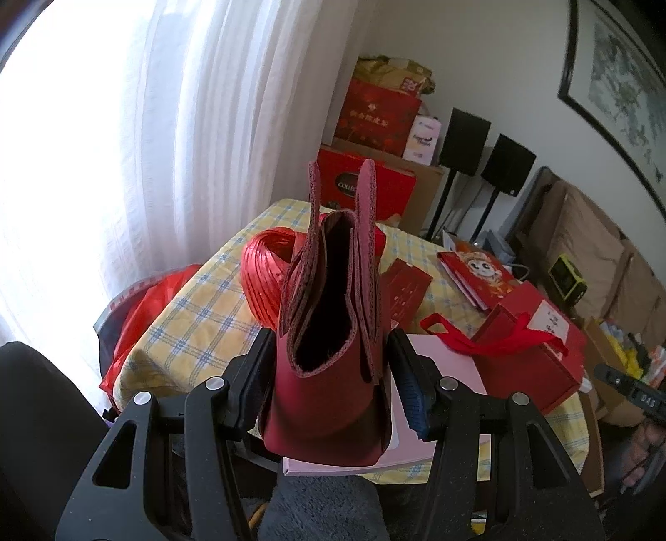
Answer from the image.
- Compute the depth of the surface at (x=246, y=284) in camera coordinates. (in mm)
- Depth: 212 millimeters.
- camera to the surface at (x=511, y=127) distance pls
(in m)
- It's 0.821 meters away.
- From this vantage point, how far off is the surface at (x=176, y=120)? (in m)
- It's about 0.302 meters away.
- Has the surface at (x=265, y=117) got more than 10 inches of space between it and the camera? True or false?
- true
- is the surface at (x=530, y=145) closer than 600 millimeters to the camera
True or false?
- false
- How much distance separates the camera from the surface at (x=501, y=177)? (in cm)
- Approximately 83.9 centimeters.
